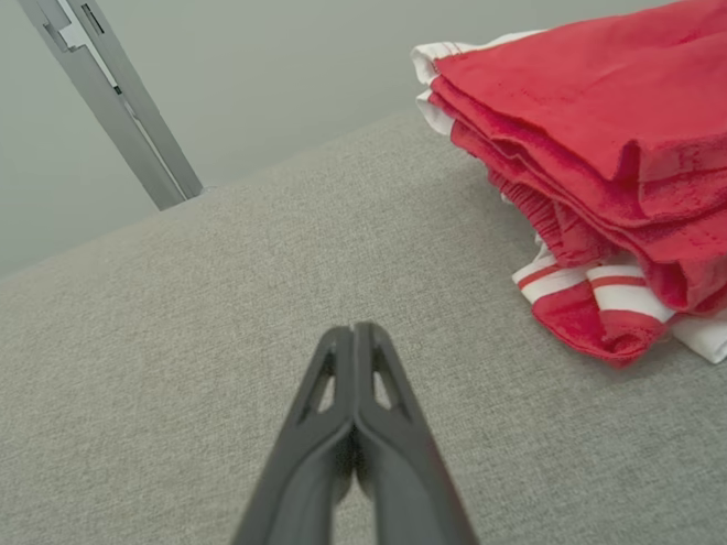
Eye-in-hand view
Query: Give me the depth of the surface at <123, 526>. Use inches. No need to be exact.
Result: 8
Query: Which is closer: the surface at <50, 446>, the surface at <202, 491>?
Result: surface at <202, 491>
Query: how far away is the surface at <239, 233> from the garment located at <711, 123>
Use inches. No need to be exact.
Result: 10
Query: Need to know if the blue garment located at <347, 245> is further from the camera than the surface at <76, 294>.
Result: no blue garment in view
